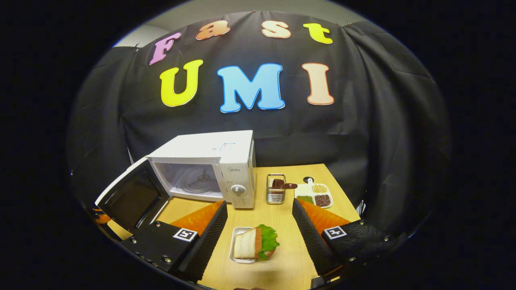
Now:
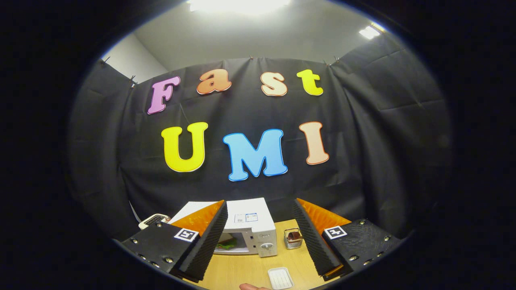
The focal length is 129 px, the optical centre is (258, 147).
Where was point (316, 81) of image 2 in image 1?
[325, 33]
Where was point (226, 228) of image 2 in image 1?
[196, 153]
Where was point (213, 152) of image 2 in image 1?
[206, 85]
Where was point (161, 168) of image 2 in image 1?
[156, 107]
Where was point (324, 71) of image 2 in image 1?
[336, 29]
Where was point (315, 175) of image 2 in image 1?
[316, 116]
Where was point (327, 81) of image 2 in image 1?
[338, 36]
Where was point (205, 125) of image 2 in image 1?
[200, 61]
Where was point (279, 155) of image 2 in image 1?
[276, 88]
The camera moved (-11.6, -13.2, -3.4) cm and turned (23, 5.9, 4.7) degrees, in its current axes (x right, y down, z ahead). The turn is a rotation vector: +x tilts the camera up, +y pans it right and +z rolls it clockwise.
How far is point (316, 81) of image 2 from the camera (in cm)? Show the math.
In image 1: (325, 33)
Lens distortion: too large to triangulate
Estimated depth ≈ 83.2 cm
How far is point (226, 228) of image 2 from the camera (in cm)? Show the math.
In image 1: (196, 153)
Lens distortion: too large to triangulate
Estimated depth ≈ 34.8 cm
